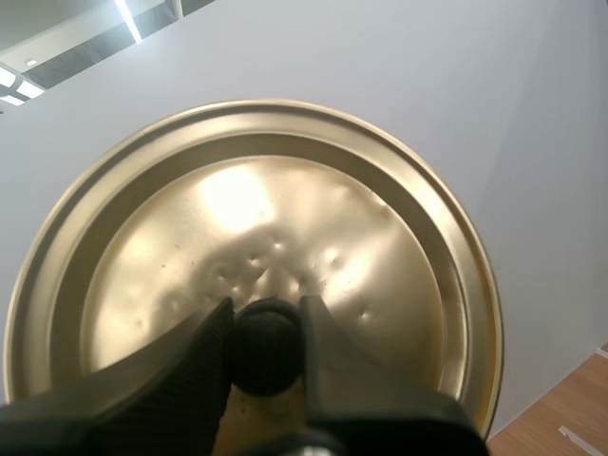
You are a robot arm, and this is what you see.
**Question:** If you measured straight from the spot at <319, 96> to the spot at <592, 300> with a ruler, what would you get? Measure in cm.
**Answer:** 59.8 cm

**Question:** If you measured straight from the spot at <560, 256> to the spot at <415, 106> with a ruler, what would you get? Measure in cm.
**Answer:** 36.4 cm

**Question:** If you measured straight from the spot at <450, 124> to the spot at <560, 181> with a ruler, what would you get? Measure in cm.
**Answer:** 22.8 cm

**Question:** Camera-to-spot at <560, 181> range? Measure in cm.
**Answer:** 59.4 cm

